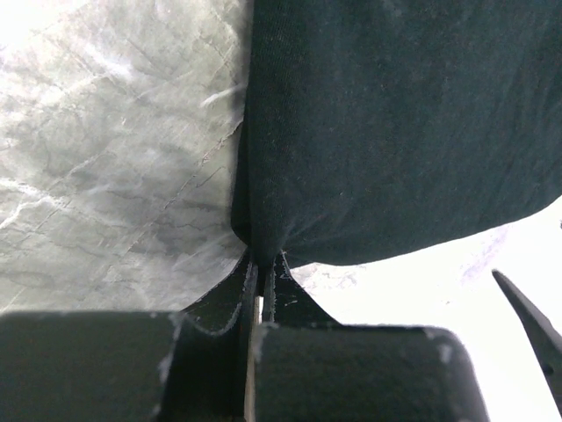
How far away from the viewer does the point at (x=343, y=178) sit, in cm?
15.0 cm
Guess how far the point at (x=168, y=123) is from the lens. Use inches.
4.0 in
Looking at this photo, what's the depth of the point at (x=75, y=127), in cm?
8.9 cm
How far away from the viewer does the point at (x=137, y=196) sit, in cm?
10.9 cm
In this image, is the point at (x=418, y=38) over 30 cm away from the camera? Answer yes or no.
No
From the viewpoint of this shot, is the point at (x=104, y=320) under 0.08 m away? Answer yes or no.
Yes
